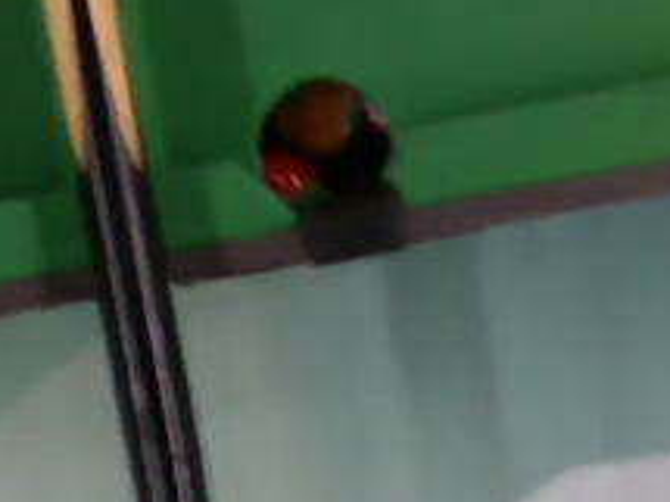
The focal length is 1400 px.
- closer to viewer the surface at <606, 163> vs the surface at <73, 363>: surface at <606, 163>
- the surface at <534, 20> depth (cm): 37.6
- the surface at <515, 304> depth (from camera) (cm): 43.4
